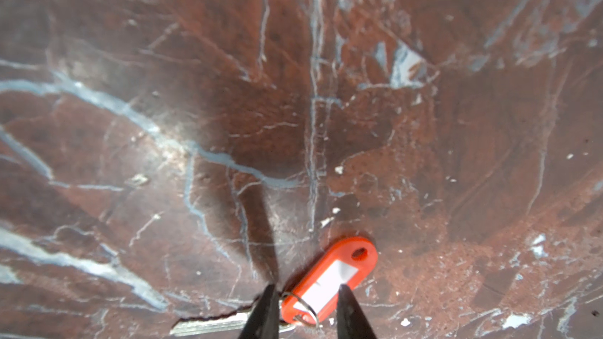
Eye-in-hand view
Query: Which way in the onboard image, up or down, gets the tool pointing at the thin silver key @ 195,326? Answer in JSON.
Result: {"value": "down"}
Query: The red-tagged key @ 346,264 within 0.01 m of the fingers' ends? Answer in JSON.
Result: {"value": false}
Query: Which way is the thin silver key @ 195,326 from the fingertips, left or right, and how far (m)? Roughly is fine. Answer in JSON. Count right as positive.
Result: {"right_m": -0.05}
